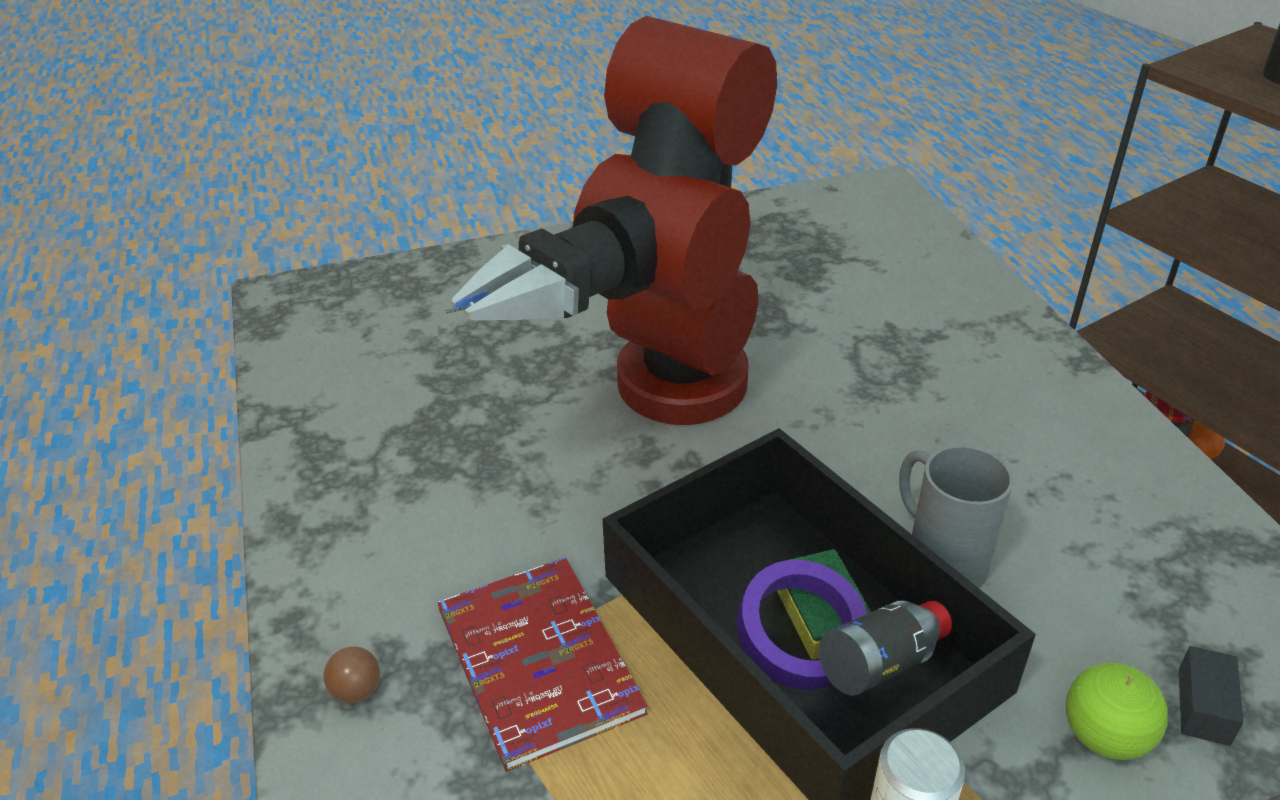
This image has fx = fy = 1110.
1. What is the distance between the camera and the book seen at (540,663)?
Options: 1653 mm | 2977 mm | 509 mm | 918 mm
918 mm
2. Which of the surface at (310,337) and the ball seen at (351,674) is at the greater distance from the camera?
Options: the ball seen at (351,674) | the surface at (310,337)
the surface at (310,337)
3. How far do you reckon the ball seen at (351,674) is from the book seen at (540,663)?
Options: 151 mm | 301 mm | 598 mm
151 mm
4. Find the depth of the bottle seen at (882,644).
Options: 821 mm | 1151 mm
821 mm
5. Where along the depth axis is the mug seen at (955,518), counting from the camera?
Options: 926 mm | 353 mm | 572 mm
926 mm
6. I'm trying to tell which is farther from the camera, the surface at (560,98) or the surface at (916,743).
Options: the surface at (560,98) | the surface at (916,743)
the surface at (560,98)
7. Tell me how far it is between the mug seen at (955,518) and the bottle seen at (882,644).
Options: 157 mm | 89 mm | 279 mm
157 mm
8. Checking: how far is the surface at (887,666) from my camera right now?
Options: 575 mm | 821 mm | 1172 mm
821 mm
